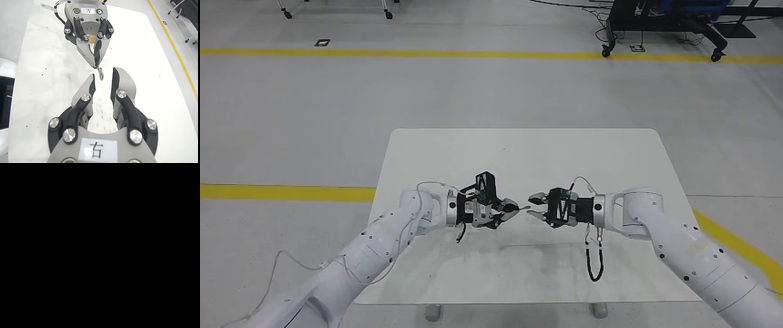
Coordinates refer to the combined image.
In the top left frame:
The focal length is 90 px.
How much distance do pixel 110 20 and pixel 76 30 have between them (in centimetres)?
35.3

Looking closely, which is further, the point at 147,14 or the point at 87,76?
the point at 147,14

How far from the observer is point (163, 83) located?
359 millimetres

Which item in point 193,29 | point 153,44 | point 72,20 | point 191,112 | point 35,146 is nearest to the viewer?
point 72,20

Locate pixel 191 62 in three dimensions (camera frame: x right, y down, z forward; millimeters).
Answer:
(1978, -401, 1766)

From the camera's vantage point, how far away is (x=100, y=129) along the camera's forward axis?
24.9 centimetres

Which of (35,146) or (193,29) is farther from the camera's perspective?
(193,29)

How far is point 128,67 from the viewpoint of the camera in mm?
341

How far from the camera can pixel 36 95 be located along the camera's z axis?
0.24 metres

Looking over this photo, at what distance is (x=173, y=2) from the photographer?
9.416 ft

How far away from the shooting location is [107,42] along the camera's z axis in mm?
153

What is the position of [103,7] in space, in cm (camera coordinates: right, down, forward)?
(0.9, -13.2, 14.9)

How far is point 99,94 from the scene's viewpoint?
0.28 meters

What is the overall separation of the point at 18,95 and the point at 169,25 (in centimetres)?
310.4

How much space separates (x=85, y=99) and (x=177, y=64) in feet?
7.13

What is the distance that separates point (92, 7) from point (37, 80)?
0.23 metres

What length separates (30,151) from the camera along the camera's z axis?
202 millimetres
